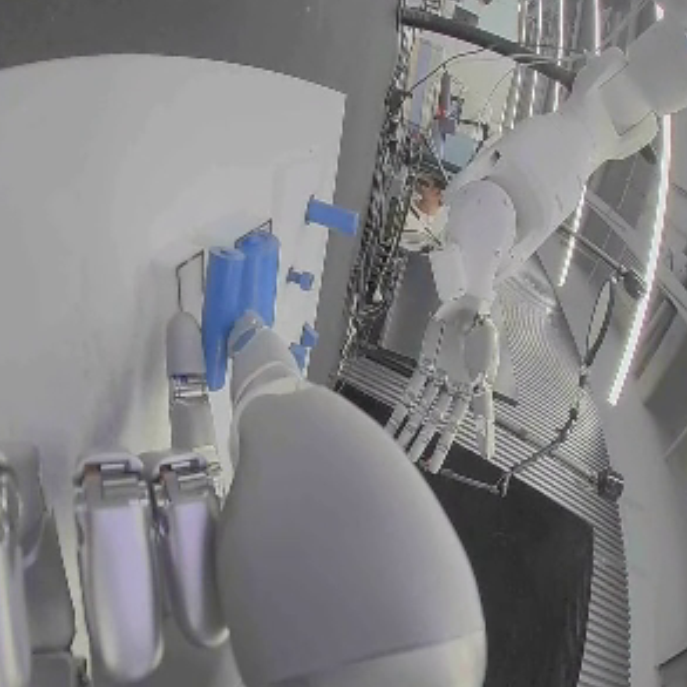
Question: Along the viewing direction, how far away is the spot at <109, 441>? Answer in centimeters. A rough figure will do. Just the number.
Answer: 10

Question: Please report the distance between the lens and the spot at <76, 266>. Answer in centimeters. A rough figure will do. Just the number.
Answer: 7

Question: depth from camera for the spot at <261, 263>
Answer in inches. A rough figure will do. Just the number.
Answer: 6

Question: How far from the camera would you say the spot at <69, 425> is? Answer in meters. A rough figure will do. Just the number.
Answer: 0.08

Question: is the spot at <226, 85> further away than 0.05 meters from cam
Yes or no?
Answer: Yes

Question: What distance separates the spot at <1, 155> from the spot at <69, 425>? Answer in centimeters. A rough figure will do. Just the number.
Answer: 7

